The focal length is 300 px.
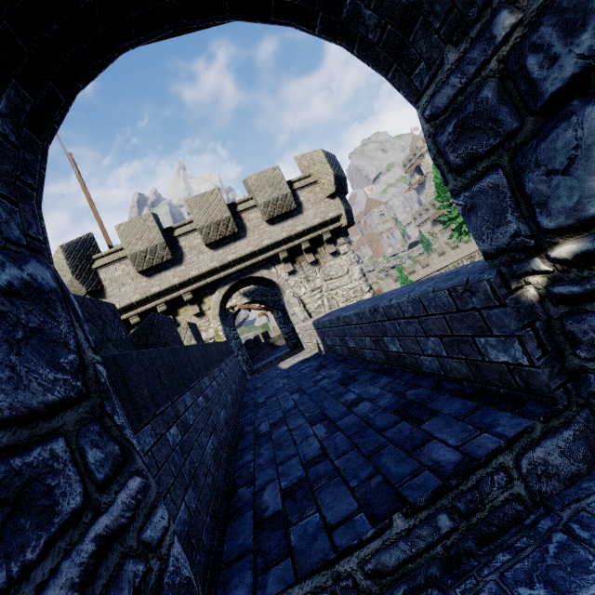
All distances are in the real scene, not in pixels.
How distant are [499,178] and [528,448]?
181 centimetres

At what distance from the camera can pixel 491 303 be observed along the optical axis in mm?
2242

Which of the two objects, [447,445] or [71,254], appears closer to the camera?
[447,445]

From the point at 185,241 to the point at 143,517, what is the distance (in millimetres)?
10831

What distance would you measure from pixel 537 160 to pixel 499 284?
2.65ft

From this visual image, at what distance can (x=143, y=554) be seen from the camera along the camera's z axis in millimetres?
1415

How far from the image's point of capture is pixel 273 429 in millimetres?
4445

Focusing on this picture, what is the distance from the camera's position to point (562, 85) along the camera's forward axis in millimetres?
1472

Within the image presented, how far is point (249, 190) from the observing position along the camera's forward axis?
11891mm

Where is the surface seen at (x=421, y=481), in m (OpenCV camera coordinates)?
(0.83, 1.23, 1.99)

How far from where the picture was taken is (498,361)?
7.98 feet

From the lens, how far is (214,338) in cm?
1141

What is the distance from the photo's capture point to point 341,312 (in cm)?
600

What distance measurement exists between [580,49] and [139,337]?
6493mm

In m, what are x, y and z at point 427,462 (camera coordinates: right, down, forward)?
(0.95, 1.20, 2.17)

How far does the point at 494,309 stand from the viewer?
2.24 meters

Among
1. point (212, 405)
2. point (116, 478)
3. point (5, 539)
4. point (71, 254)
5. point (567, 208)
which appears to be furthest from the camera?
point (71, 254)

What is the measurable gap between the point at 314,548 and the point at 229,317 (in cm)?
1804

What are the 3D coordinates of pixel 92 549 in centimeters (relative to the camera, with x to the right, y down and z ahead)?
(-79, 98, 115)

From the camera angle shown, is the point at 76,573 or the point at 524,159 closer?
the point at 76,573

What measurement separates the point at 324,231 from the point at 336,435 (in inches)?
391

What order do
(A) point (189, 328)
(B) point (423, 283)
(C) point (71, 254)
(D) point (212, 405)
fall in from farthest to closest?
(C) point (71, 254) > (A) point (189, 328) > (D) point (212, 405) > (B) point (423, 283)

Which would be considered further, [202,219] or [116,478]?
[202,219]
